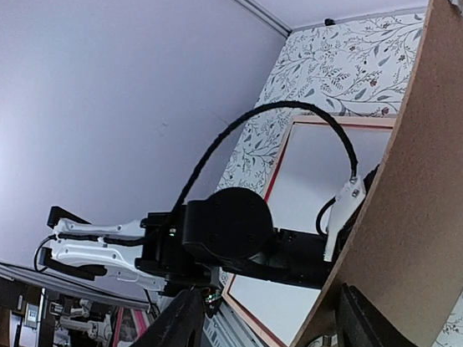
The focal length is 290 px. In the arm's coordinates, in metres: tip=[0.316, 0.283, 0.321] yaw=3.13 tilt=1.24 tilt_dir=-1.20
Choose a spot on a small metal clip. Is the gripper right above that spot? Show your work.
Small metal clip: pixel (328, 341)
Going straight down, the gripper lands at: (454, 296)
Gap right in the image ≈ -0.001 m
Gap up in the image ≈ -0.017 m
Image right, in the arm's axes = (cos(yaw), sin(yaw)) = (cos(3.13), sin(3.13)) = (-1.000, 0.012)
Image up, in the arm's axes = (-sin(yaw), cos(yaw)) = (-0.012, -1.000)
Move = gap right × image right + gap up × image up = -0.001 × (-1.000, 0.012) + (-0.017) × (-0.012, -1.000) = (0.001, 0.017) m
New position = tip + move = (0.316, 0.283) + (0.001, 0.017) = (0.317, 0.300) m
Length of the move = √(0.001² + 0.017²) = 0.017 m
Lined up (within 0.02 m)? 0.017 < 0.02, so yes
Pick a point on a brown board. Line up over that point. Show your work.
Brown board: pixel (409, 253)
Going straight down, the gripper lands at: (454, 296)
Gap right in the image ≈ 0.028 m (as if seen from straight overhead; perspective puts the point's pixel left of the landing spot)
Gap up in the image ≈ 0.021 m
Image right, in the arm's axes = (cos(yaw), sin(yaw)) = (cos(3.13), sin(3.13)) = (-1.000, 0.012)
Image up, in the arm's axes = (-sin(yaw), cos(yaw)) = (-0.012, -1.000)
Move = gap right × image right + gap up × image up = 0.028 × (-1.000, 0.012) + 0.021 × (-0.012, -1.000) = (-0.028, -0.021) m
New position = tip + move = (0.316, 0.283) + (-0.028, -0.021) = (0.288, 0.262) m
Length of the move = √((-0.028)² + (-0.021)²) = 0.035 m
Lined up to begin with (within 0.02 m)? 0.035 ≥ 0.02, so no
